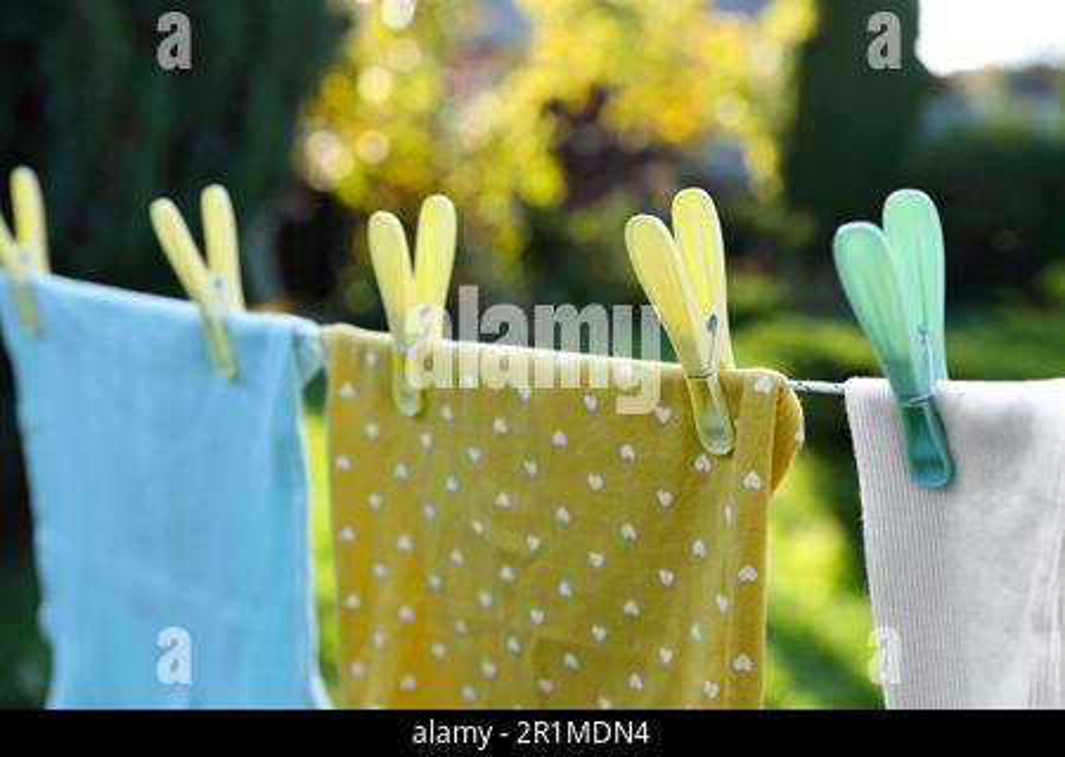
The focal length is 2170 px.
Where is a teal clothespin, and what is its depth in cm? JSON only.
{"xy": [905, 318], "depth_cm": 59.5}
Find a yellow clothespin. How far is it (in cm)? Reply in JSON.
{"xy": [689, 303], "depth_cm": 62.3}
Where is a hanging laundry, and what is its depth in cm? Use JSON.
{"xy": [547, 540], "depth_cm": 71.2}
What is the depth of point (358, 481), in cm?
77.4
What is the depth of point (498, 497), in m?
0.72
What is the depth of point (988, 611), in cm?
60.1
